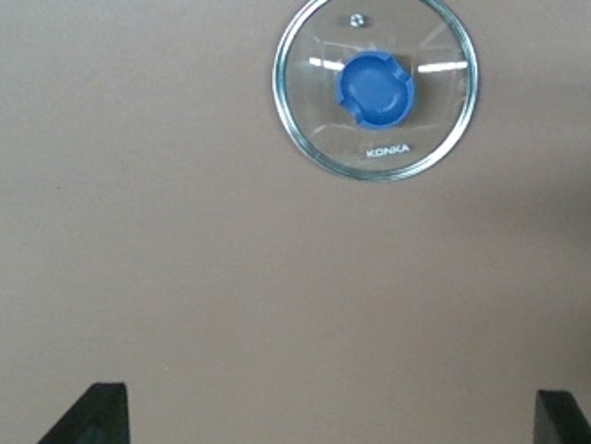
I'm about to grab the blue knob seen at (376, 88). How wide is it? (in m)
0.062
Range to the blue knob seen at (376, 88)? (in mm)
532
